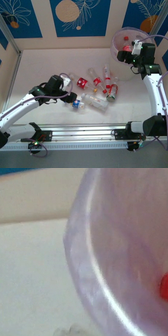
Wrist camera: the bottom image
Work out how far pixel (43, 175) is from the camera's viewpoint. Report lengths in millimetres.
It's roughly 571 mm from the lens.
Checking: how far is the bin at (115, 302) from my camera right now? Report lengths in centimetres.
13.0 cm or so.
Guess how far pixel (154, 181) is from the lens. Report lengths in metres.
The depth is 0.250 m.
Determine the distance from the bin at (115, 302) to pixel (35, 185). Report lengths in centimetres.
~50.8 cm
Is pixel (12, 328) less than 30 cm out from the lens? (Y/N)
N.
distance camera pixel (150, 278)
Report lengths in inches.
Approximately 10.4 in.
